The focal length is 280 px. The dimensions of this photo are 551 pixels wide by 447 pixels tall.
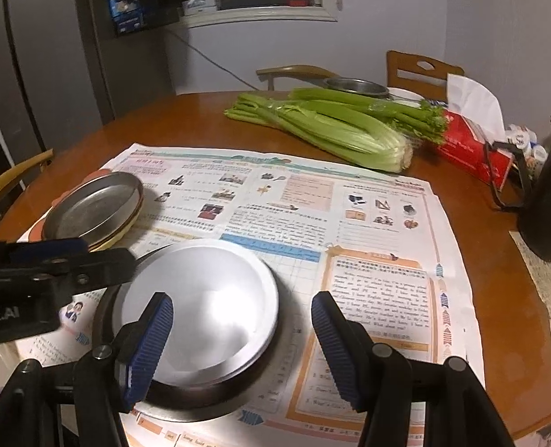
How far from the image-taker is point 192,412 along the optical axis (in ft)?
0.403

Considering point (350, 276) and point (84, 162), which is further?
point (84, 162)

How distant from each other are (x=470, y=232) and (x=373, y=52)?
127.9 cm

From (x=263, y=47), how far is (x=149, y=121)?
951 mm

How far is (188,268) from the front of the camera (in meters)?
0.197

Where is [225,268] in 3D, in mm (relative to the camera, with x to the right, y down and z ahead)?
(-36, 33, 196)

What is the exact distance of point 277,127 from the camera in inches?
20.04

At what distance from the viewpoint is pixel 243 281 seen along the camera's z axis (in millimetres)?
190

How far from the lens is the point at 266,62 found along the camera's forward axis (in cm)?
128.0

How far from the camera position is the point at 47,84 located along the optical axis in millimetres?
732

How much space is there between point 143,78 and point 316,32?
2.945ft

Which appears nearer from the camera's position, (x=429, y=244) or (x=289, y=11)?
(x=429, y=244)

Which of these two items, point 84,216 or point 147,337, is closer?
point 147,337

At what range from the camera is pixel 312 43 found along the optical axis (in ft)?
3.879

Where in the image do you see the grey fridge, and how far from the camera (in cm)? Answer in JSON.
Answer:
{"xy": [38, 70], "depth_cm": 68.2}

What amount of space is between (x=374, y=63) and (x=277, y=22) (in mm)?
541

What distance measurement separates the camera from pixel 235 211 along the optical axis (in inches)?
12.56

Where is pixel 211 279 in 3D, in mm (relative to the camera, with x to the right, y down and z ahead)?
(-48, 43, 201)
